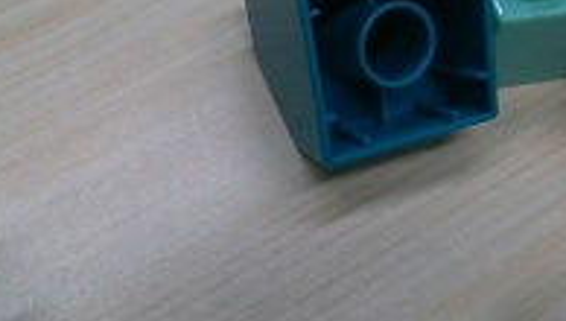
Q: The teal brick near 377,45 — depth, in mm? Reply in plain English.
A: The teal brick near 377,45 lies at roughly 111 mm from the camera.
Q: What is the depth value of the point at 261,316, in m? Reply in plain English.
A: The camera is separated from the point at 261,316 by 0.098 m.
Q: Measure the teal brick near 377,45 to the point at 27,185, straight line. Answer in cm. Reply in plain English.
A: The distance separating the teal brick near 377,45 and the point at 27,185 is roughly 6.5 cm.
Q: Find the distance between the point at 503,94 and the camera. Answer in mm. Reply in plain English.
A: The distance between the lens and the point at 503,94 is 125 mm.
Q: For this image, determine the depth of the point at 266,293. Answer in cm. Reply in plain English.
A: Looking through the camera, the point at 266,293 is about 10.0 cm away.
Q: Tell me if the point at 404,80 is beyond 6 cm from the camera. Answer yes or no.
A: yes
